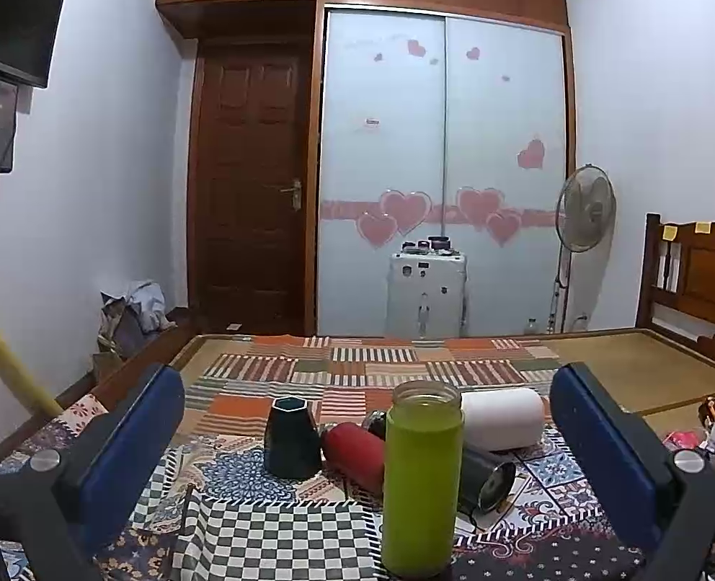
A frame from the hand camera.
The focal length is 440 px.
how much behind the spot at pixel column 400, row 5 is the spot at pixel column 260, row 134
Tell me briefly. My estimate is 2.4 ft.
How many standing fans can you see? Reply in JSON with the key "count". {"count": 1}
Can you estimate how far the spot at pixel column 400, row 5 is from the spot at pixel column 260, row 134? Tell me briefly. Estimated: 4.2 ft.
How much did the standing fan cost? Can't tell from the photo.
Using depth, how far is the upright green bottle seen at column 424, row 479 from the spot at pixel column 153, row 219? Tell me briefly. I get 8.8 ft.
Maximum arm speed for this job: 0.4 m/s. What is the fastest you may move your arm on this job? I may move my arm at up to 0.4 m/s.
what is distance of the upright green bottle seen at column 424, row 479 to the camera
Tell me briefly. I'd estimate 1.0 ft.
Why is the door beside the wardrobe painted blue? The door beside the wardrobe isn't blue; it's brown.
